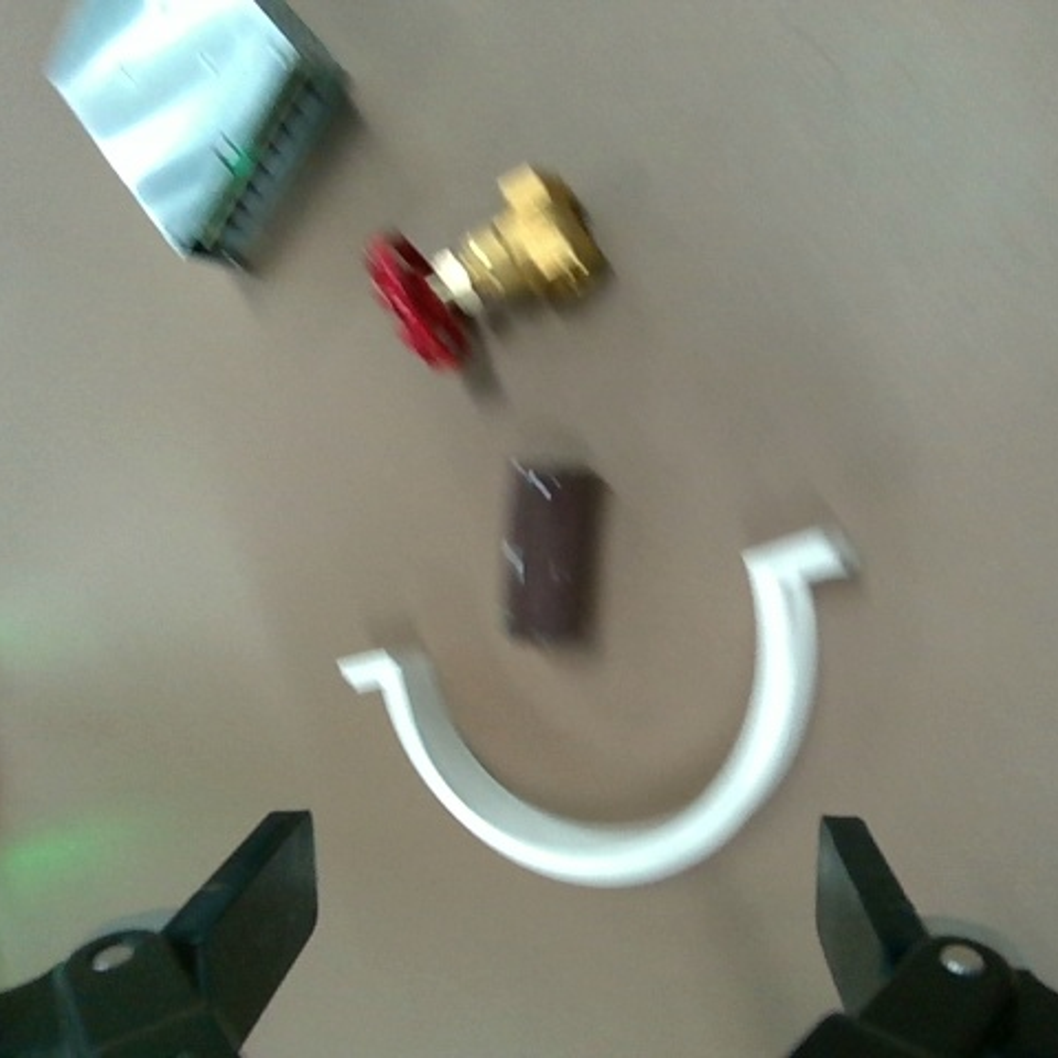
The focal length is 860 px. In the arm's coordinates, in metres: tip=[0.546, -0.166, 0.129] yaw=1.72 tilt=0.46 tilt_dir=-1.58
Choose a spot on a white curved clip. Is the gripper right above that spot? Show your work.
White curved clip: at (613, 854)
Where the gripper would land: (742, 733)
Error right in the image ~ -0.045 m
Error up in the image ~ -0.045 m
Image right, in the arm's axes = (cos(yaw), sin(yaw)) = (cos(1.72), sin(1.72)) = (-0.149, 0.989)
Image up, in the arm's axes = (-sin(yaw), cos(yaw)) = (-0.989, -0.149)
Move = error right * image right + error up * image up = -0.045 * (-0.149, 0.989) + (-0.045) * (-0.989, -0.149) = (0.051, -0.038) m
Goal = tip + move = (0.546, -0.166) + (0.051, -0.038) = (0.597, -0.204) m
Distance to move = sqrt(0.051**2 + (-0.038)**2) = 0.064 m
Lined up (within 0.02 m)? 0.064 >= 0.02, so no
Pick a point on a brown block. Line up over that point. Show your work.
Brown block: at (549, 552)
Where the gripper would land: (742, 733)
Error right in the image ~ -0.066 m
Error up in the image ~ 0.056 m
Image right, in the arm's axes = (cos(yaw), sin(yaw)) = (cos(1.72), sin(1.72)) = (-0.149, 0.989)
Image up, in the arm's axes = (-sin(yaw), cos(yaw)) = (-0.989, -0.149)
Move = error right * image right + error up * image up = -0.066 * (-0.149, 0.989) + 0.056 * (-0.989, -0.149) = (-0.046, -0.074) m
Goal = tip + move = (0.546, -0.166) + (-0.046, -0.074) = (0.500, -0.240) m
Distance to move = sqrt((-0.046)**2 + (-0.074)**2) = 0.087 m
Lined up to begin with (within 0.02 m)? 0.087 >= 0.02, so no
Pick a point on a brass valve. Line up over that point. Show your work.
Brass valve: at (492, 265)
Where the gripper would land: (742, 733)
Error right in the image ~ -0.085 m
Error up in the image ~ 0.154 m
Image right, in the arm's axes = (cos(yaw), sin(yaw)) = (cos(1.72), sin(1.72)) = (-0.149, 0.989)
Image up, in the arm's axes = (-sin(yaw), cos(yaw)) = (-0.989, -0.149)
Move = error right * image right + error up * image up = -0.085 * (-0.149, 0.989) + 0.154 * (-0.989, -0.149) = (-0.140, -0.107) m
Goal = tip + move = (0.546, -0.166) + (-0.140, -0.107) = (0.406, -0.273) m
Distance to move = sqrt((-0.140)**2 + (-0.107)**2) = 0.176 m
Lined up to begin with (within 0.02 m)? 0.176 >= 0.02, so no
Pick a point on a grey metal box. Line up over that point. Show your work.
Grey metal box: at (195, 111)
Where the gripper would land: (742, 733)
Error right in the image ~ -0.220 m
Error up in the image ~ 0.235 m
Image right, in the arm's axes = (cos(yaw), sin(yaw)) = (cos(1.72), sin(1.72)) = (-0.149, 0.989)
Image up, in the arm's axes = (-sin(yaw), cos(yaw)) = (-0.989, -0.149)
Move = error right * image right + error up * image up = -0.220 * (-0.149, 0.989) + 0.235 * (-0.989, -0.149) = (-0.200, -0.253) m
Goal = tip + move = (0.546, -0.166) + (-0.200, -0.253) = (0.346, -0.419) m
Distance to move = sqrt((-0.200)**2 + (-0.253)**2) = 0.323 m
Lined up to begin with (within 0.02 m)? 0.323 >= 0.02, so no
